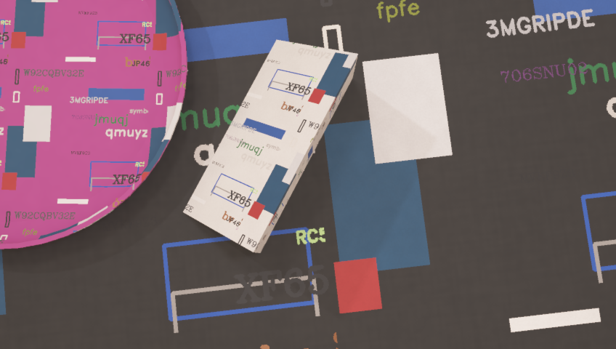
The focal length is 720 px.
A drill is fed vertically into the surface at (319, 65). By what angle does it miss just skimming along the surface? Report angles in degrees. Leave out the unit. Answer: 45
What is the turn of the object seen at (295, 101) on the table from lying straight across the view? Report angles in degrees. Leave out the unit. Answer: 62
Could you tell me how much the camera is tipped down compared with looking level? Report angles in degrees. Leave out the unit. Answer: 83
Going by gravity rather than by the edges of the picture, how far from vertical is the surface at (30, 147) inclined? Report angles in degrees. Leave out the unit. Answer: 90
